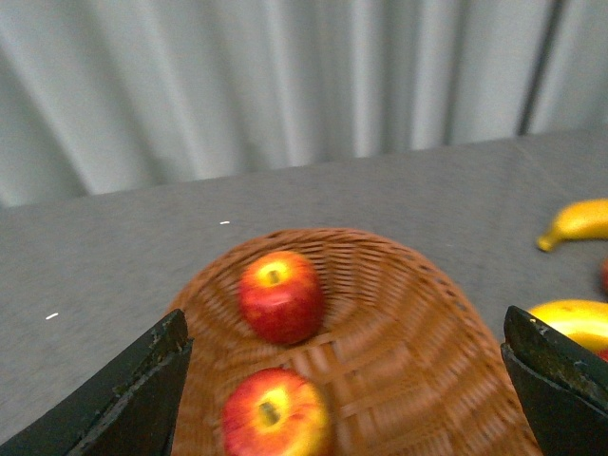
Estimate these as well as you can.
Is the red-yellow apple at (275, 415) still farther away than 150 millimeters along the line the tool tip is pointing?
no
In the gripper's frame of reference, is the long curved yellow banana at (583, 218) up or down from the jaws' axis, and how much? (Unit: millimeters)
down 106 millimeters
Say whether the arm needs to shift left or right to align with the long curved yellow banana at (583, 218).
right
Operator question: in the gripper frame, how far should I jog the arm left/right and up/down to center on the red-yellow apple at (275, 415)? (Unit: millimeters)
left 25 millimeters / down 138 millimeters
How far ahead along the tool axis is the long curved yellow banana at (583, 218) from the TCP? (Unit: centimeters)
25.7 centimeters
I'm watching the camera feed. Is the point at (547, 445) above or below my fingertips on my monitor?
below
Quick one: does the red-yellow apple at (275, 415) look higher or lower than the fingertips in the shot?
lower
